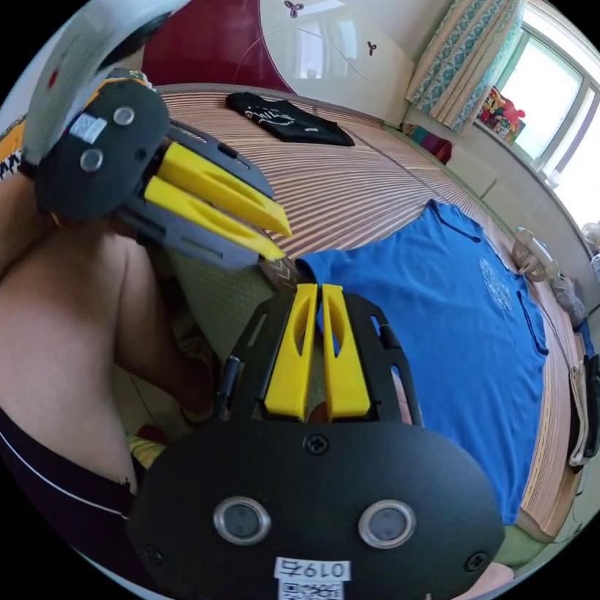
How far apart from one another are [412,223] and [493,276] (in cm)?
33.9

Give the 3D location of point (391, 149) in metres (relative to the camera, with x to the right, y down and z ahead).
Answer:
(0.501, -0.832, 0.873)

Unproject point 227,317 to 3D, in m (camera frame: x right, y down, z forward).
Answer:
(-0.097, 0.024, 0.265)

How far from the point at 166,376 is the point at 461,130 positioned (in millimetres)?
2598

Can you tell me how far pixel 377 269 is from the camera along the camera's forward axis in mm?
296

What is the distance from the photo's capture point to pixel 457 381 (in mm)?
240

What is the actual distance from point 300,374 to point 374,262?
10.65 inches

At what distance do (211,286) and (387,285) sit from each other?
0.844ft

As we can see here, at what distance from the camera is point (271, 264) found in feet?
0.861

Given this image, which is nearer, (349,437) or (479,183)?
(349,437)

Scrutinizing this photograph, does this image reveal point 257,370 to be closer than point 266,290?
Yes

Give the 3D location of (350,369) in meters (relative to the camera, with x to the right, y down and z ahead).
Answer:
(0.019, 0.026, 0.072)

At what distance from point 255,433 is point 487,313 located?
1.703ft

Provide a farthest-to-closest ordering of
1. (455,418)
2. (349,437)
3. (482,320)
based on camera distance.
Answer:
(482,320) > (455,418) > (349,437)

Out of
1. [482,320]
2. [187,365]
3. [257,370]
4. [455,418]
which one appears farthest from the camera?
[187,365]

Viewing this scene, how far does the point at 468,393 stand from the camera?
233 millimetres

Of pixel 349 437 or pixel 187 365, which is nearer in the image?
pixel 349 437

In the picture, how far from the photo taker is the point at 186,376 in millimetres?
455

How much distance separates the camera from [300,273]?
25.6 centimetres

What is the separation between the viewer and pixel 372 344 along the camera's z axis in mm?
80

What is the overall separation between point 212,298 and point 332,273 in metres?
0.170

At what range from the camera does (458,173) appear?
1357 mm

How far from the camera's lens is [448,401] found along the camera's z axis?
22.2 cm
